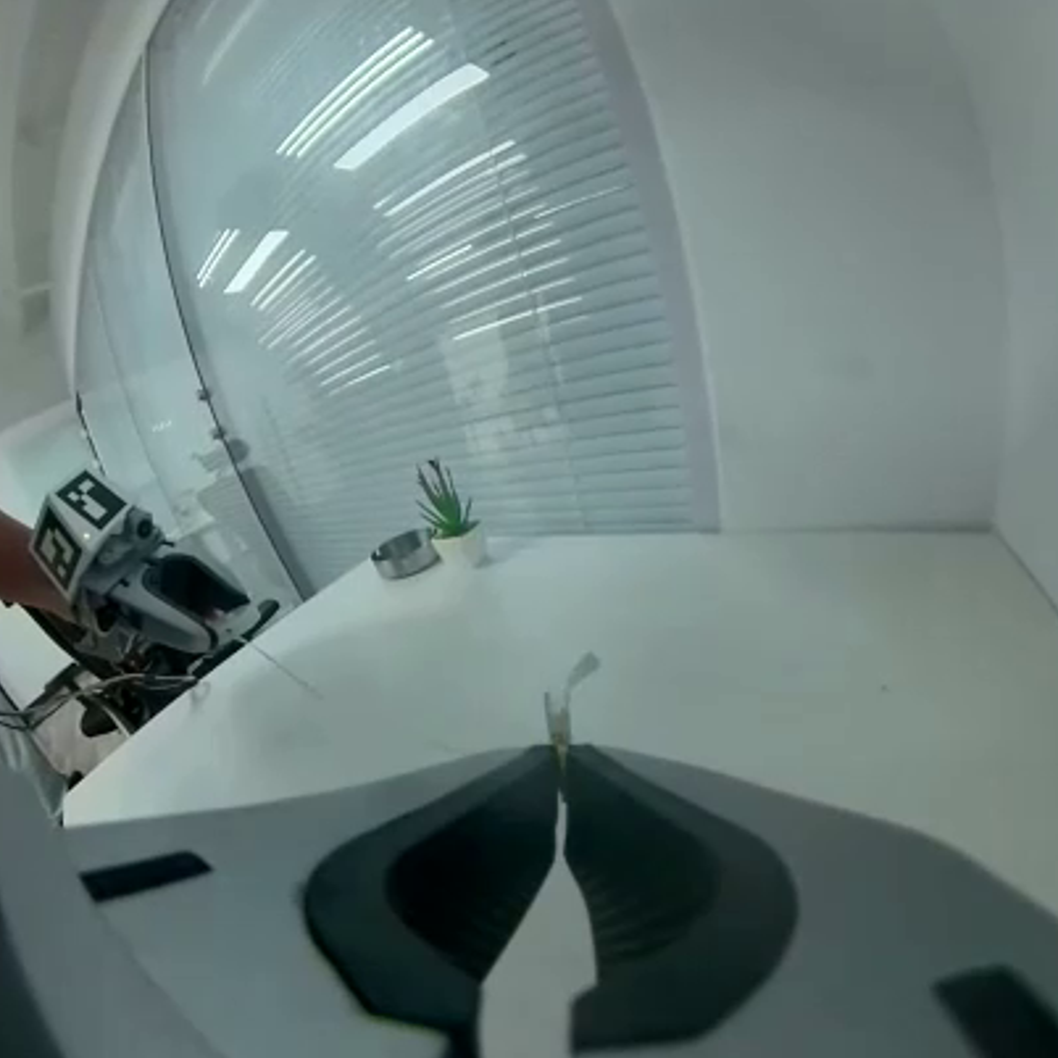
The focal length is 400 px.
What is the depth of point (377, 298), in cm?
47.0
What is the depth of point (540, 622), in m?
0.35
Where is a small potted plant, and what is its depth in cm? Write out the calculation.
Location: (459, 540)
Endpoints: (427, 465), (469, 564)
Apparent span = √((469 - 427)² + (564 - 465)²) = 108 px
True span ≈ 13.0 cm
Distance from the camera = focal length · true span / apparent span = 400 · 13.0 / 108 = 48.1 cm
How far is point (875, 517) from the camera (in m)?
0.32
